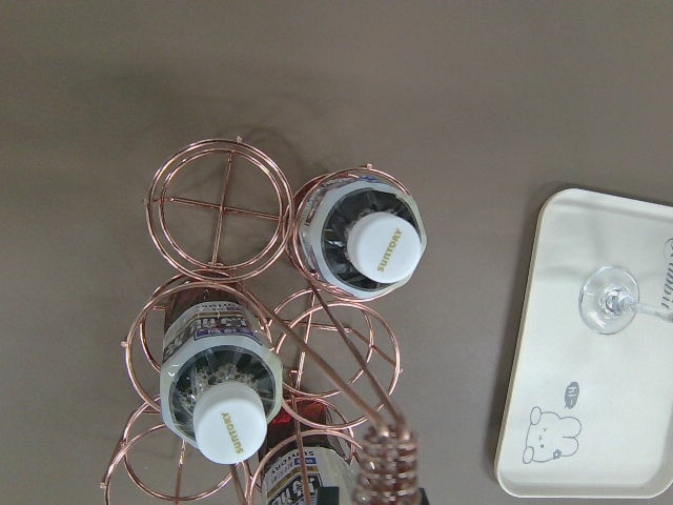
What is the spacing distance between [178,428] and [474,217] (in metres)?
0.32

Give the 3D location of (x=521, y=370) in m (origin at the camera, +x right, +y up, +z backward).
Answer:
(0.180, -0.113, -0.479)

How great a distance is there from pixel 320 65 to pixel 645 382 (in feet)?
1.51

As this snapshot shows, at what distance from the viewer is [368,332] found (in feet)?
1.45

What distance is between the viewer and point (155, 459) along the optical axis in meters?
0.41

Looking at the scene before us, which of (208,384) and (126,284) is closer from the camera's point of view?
(208,384)

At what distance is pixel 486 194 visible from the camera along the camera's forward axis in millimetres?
454

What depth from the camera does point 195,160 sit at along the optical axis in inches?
15.54

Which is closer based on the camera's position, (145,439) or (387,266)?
(387,266)

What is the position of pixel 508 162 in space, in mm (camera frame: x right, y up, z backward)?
(160, 86, -456)

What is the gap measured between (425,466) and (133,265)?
32.3 centimetres

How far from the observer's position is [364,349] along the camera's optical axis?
442mm

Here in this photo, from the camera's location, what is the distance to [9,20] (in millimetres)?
356

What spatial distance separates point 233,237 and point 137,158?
3.80 inches

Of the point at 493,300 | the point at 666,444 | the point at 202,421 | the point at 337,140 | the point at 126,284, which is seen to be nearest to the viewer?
the point at 202,421

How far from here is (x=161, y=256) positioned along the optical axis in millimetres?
396

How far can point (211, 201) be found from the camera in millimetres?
401

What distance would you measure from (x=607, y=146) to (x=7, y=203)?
52.9cm

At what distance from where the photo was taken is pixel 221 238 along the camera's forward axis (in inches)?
15.94

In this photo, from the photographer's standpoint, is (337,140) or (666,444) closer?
(337,140)

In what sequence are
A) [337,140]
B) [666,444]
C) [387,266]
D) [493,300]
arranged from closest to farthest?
[387,266]
[337,140]
[493,300]
[666,444]

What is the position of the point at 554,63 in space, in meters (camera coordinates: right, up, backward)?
(0.204, 0.179, -0.457)

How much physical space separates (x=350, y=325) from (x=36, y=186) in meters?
0.28
